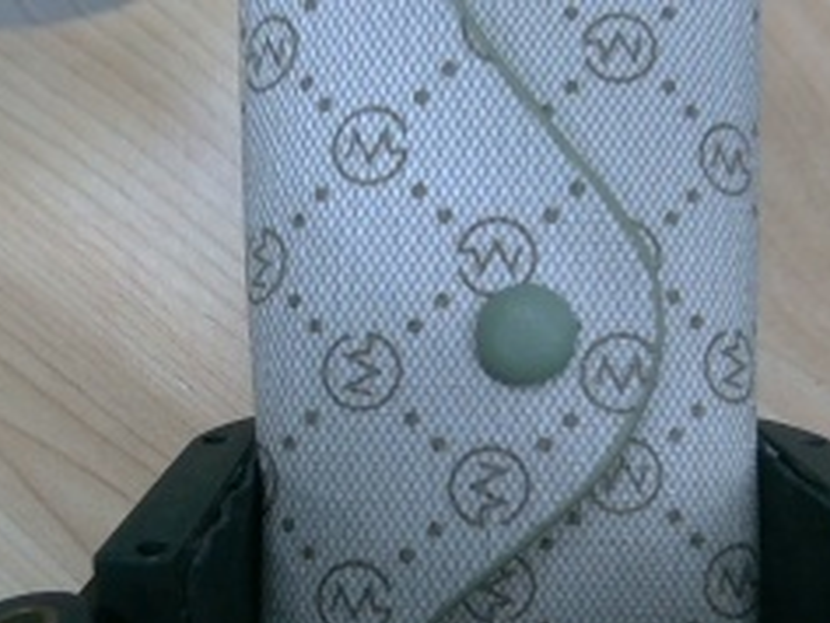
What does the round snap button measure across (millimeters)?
11 mm
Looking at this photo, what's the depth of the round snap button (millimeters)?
79 mm
